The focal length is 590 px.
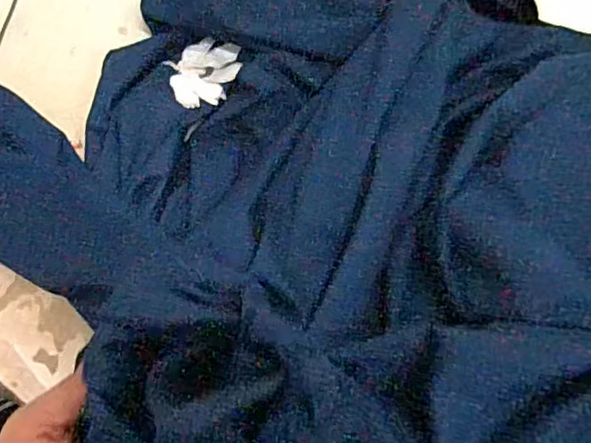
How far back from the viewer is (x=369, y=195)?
409 millimetres

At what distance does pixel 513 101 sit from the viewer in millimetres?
445

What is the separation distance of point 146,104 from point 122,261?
138 millimetres

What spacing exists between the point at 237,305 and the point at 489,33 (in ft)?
1.019

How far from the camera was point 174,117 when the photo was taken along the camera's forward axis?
45.4 centimetres

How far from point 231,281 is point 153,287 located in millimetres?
51

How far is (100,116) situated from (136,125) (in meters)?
0.033

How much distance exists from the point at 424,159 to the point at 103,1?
0.348m

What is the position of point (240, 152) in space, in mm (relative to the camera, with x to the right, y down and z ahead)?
(-42, -53, 441)

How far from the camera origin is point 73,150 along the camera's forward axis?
440mm

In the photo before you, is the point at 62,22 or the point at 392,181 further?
the point at 62,22

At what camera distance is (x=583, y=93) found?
1.480 ft

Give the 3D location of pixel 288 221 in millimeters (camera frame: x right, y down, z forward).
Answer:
(-6, -1, 409)

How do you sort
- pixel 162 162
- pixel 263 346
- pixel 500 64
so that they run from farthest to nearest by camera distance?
1. pixel 500 64
2. pixel 162 162
3. pixel 263 346

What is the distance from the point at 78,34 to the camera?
0.515 meters

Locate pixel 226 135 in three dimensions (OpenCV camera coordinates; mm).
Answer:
(-54, -67, 449)

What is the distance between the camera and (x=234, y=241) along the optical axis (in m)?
0.404

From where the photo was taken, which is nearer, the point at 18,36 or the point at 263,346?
the point at 263,346

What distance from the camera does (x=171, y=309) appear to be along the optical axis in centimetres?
37.8

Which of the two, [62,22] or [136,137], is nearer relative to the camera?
[136,137]

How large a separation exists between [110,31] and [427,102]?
296 mm

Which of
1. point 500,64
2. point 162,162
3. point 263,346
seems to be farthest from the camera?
point 500,64

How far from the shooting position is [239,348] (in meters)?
0.379
